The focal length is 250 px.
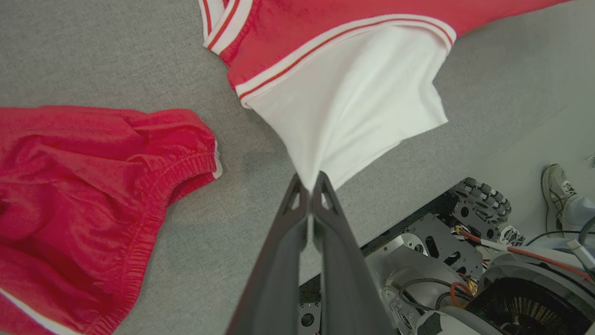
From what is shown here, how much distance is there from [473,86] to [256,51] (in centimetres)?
28.0

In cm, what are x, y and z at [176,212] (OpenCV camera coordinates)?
(-10.9, 4.1, 22.1)

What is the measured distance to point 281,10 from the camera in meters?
0.219

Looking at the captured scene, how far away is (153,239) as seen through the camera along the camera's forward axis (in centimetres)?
20.3

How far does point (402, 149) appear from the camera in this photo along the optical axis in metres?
0.282

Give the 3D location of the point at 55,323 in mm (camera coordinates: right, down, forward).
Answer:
(-164, 106, 158)

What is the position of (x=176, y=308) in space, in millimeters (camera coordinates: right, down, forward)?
(-113, 131, 226)

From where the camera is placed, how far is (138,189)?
184mm

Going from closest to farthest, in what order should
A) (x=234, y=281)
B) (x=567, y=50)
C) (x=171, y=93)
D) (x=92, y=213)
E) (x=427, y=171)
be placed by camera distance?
(x=92, y=213)
(x=171, y=93)
(x=234, y=281)
(x=427, y=171)
(x=567, y=50)

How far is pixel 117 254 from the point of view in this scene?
0.194 metres

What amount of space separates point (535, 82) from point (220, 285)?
0.511 m

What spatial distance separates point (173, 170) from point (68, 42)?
0.146m

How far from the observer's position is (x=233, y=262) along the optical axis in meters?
0.238

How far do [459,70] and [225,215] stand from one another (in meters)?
0.328

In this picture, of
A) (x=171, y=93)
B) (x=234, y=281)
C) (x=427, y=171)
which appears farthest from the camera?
(x=427, y=171)

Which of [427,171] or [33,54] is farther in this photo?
[427,171]

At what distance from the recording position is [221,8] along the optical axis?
0.728 ft

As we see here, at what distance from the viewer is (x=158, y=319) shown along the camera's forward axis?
0.222 metres

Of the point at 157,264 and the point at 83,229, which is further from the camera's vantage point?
the point at 157,264

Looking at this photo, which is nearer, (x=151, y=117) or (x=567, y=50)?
(x=151, y=117)

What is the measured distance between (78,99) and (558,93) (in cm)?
63.5

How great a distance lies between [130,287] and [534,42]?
1.955ft

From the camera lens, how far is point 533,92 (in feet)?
1.134
